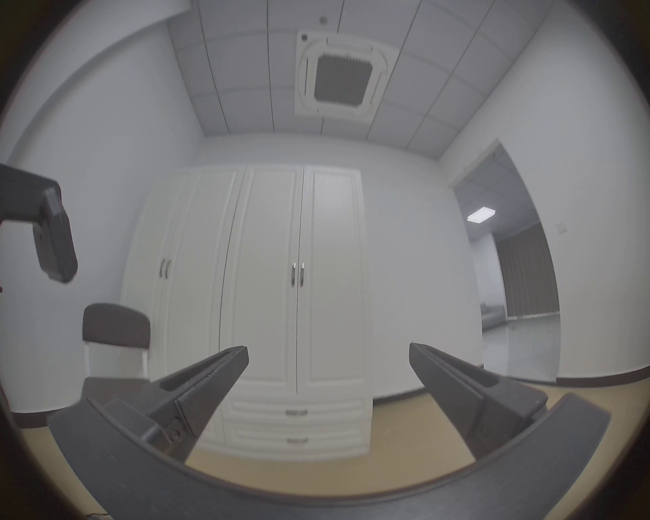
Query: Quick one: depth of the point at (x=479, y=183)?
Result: The point at (x=479, y=183) sits about 247.8 cm away.
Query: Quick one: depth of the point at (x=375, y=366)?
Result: The point at (x=375, y=366) sits about 130.5 cm away.
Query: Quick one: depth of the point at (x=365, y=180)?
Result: The point at (x=365, y=180) sits about 184.6 cm away.
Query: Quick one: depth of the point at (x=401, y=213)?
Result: The point at (x=401, y=213) sits about 179.5 cm away.
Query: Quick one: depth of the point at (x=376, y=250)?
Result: The point at (x=376, y=250) sits about 162.3 cm away.
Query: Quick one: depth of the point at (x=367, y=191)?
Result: The point at (x=367, y=191) sits about 179.3 cm away.
